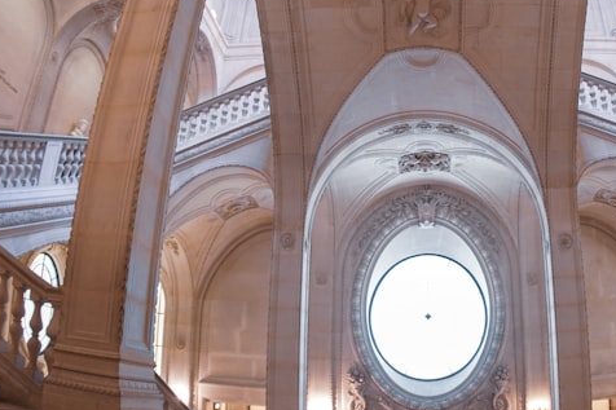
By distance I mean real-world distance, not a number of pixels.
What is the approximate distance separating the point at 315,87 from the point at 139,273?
21.7 feet

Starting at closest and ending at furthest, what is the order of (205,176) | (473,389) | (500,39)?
(500,39) < (205,176) < (473,389)

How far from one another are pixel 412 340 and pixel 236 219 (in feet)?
16.0

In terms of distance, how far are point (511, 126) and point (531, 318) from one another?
193 inches

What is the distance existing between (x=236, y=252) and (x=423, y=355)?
4.97 meters

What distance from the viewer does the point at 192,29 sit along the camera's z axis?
524 cm

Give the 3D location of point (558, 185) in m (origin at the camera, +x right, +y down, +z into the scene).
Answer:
(4.00, -0.30, 10.24)

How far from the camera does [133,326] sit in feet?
14.8

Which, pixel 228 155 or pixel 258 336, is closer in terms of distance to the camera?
pixel 228 155

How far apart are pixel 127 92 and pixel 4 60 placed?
28.2 ft

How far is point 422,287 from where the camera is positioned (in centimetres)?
1562

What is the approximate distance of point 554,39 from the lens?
965 cm

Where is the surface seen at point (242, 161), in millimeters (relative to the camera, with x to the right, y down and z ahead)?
(-1037, -761, 11539)

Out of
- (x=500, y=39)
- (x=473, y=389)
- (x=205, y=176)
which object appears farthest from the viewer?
(x=473, y=389)

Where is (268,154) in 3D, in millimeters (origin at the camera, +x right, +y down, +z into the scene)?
(-615, -870, 11528)

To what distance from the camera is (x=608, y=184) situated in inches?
496

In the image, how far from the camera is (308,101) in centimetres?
1074

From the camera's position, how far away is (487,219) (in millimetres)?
14649

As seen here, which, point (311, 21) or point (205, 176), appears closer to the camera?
point (311, 21)

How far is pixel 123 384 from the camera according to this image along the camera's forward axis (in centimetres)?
425

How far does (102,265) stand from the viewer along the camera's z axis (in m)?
4.50

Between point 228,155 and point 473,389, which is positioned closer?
point 228,155

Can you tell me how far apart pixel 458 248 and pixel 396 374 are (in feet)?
10.1
